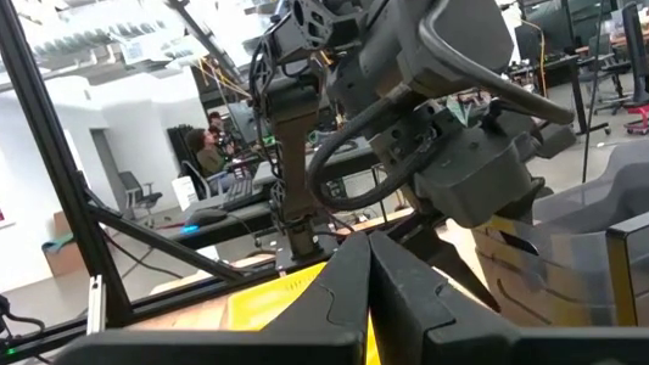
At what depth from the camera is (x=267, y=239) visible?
111.3 cm

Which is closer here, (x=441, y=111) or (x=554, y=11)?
(x=441, y=111)

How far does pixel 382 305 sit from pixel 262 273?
2.317ft

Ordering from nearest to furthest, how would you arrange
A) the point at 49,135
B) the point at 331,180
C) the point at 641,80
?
the point at 49,135, the point at 331,180, the point at 641,80

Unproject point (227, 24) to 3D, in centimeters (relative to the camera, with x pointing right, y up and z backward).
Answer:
(-101.2, 164.1, -411.3)

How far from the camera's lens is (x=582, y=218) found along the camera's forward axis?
0.36 meters

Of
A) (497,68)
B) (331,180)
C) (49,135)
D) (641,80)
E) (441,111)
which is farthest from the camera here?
(641,80)

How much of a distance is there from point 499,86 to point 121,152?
4.89 meters

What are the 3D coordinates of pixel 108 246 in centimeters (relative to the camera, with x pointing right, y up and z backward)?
(-41.8, -12.4, -77.6)

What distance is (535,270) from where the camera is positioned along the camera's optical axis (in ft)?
0.88

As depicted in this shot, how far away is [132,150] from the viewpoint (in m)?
4.47

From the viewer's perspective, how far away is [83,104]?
4342mm

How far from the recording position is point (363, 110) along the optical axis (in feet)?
0.91

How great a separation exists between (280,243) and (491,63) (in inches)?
27.65

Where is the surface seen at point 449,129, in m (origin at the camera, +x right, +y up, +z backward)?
(0.086, 0.036, -0.268)

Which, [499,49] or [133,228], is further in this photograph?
[133,228]

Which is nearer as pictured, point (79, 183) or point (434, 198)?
point (434, 198)

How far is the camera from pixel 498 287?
326 mm

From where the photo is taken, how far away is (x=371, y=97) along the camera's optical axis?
0.27 metres

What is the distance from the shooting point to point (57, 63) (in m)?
4.05

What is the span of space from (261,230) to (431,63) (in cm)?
96.2

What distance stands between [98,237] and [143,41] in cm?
403.4

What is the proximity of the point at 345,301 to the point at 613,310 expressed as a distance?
0.722ft
